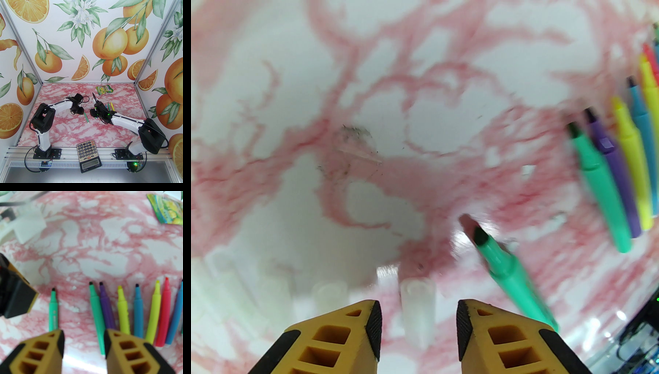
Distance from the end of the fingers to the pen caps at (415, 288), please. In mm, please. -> 16 millimeters.
